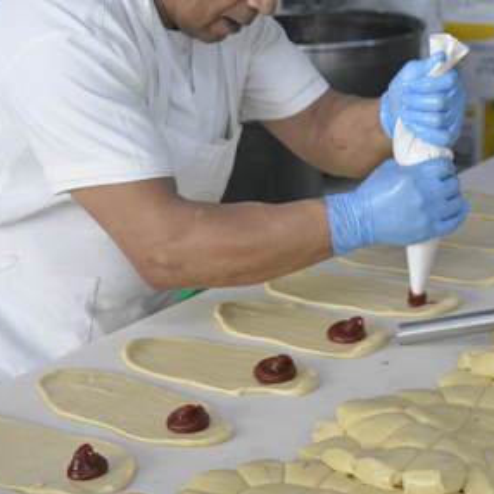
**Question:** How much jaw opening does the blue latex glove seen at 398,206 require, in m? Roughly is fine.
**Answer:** Looks like 0.1 m.

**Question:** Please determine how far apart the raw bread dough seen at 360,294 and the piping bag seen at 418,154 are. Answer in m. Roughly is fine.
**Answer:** 0.2 m

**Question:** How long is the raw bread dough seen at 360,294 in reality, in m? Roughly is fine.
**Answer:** Looks like 0.3 m.

